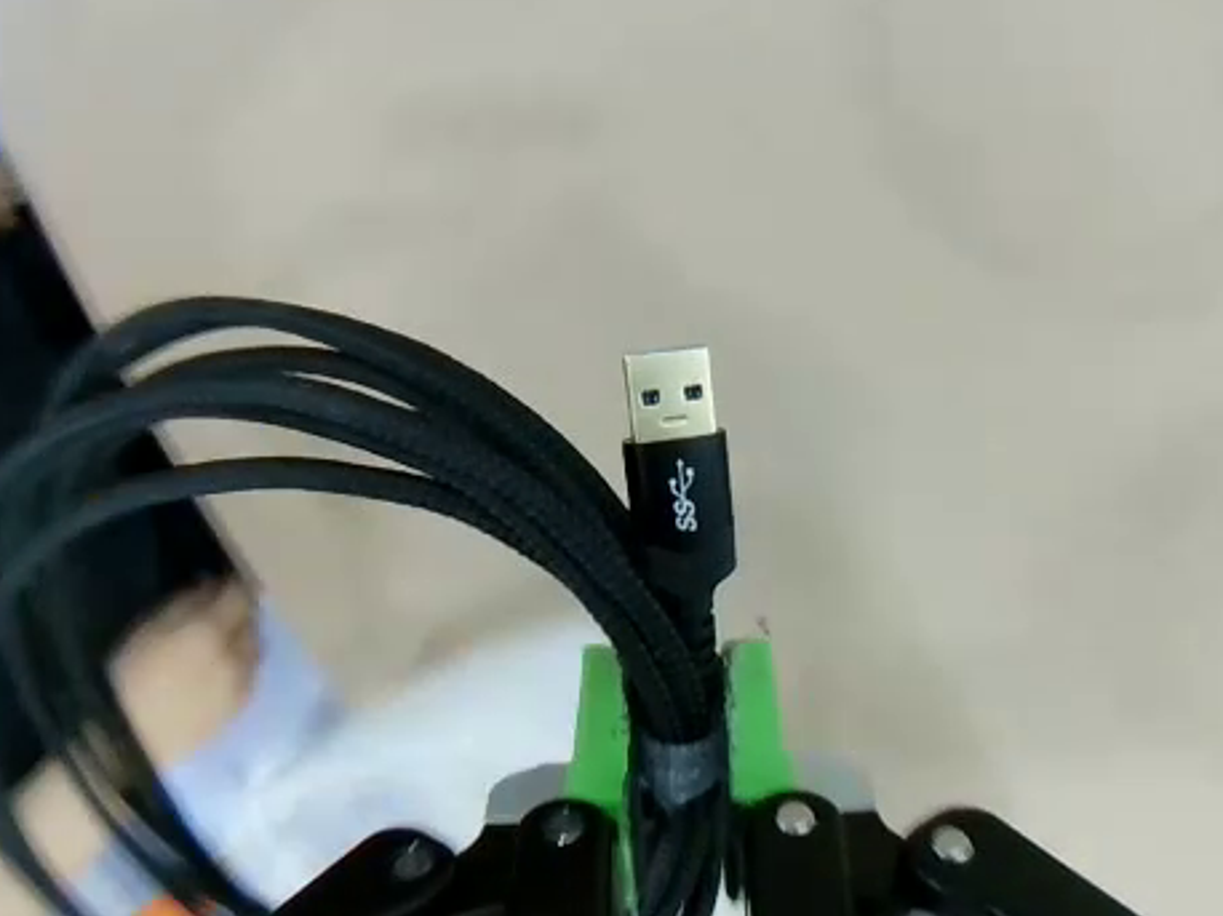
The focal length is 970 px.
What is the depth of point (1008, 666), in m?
0.38
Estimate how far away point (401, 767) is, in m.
0.33
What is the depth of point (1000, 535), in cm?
35.6
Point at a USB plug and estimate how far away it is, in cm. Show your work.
Pixel: (674, 455)
Edge pixels: (665, 350), (695, 648)
Apparent size = √((695 - 665)² + (648 - 350)²) = 300 px
Actual size ≈ 4.4 cm
Depth = focal length · actual size / apparent size = 970 · 4.4 / 300 = 14.2 cm
